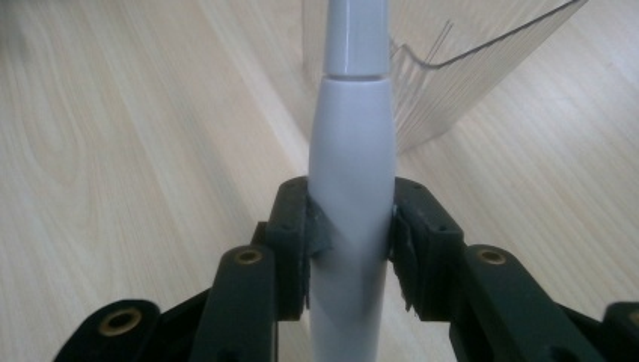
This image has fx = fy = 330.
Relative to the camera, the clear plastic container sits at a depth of 225 millimeters.
